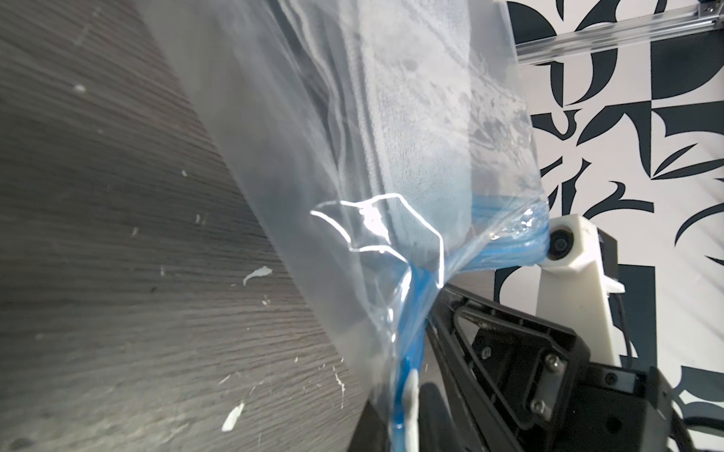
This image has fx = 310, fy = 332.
What's the z-distance of point (x=42, y=25) from the camera?
1. 9.9 centimetres 2. 14.8 centimetres 3. 22.1 centimetres
1.
Judging from the image, how far is point (x=221, y=321) from point (x=42, y=25)?
1. 10.5 centimetres 2. 47.4 centimetres 3. 4.9 centimetres 4. 22.3 centimetres
1.
26 centimetres: is point (x=221, y=321) farther than that from the camera?
1. Yes 2. No
2.
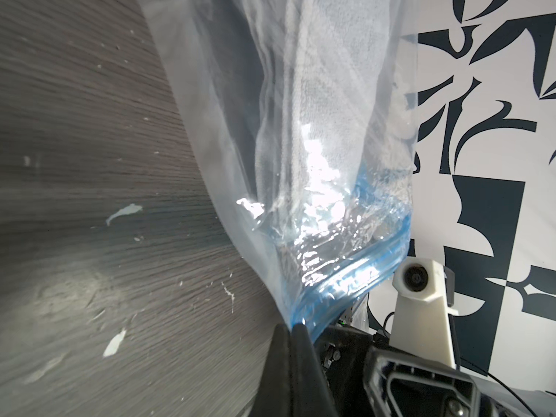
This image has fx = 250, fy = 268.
What's the z-distance of point (x=474, y=234) from the camera?
1. 56.4 centimetres 2. 15.0 centimetres 3. 29.1 centimetres 4. 7.8 centimetres
1.
Judging from the image, how far is point (x=148, y=339) from point (x=71, y=303)?
1. 8.2 centimetres 2. 14.3 centimetres 3. 4.7 centimetres
3.
6 centimetres: is point (x=148, y=339) farther than that from the camera?
1. No 2. Yes
2.
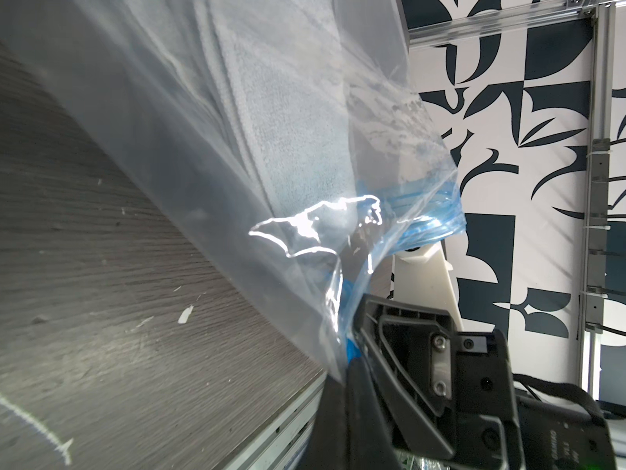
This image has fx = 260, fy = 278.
What's the z-distance of point (x=470, y=178) from the camera?
1. 121.5 centimetres 2. 404.2 centimetres 3. 66.6 centimetres 4. 221.6 centimetres
3.
Judging from the image, how far is point (x=596, y=245) from point (x=470, y=178)?
1. 30.0 centimetres 2. 10.4 centimetres 3. 51.1 centimetres 4. 17.6 centimetres
1.
10 centimetres: is point (x=208, y=414) farther than that from the camera?
1. No 2. Yes
2.
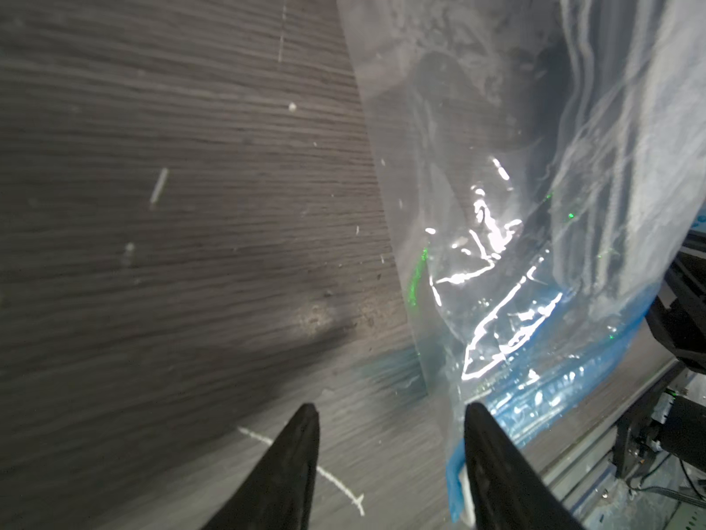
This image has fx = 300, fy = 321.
What's the z-distance of point (x=34, y=110) from the camera?
1. 10.7 centimetres 2. 23.6 centimetres 3. 15.9 centimetres 4. 7.2 centimetres
4.
Judging from the image, how far is point (x=582, y=412) from point (x=362, y=427)?
1. 23.0 centimetres 2. 13.9 centimetres
1.
10 centimetres: is point (x=582, y=412) farther than that from the camera?
1. No 2. Yes
2.
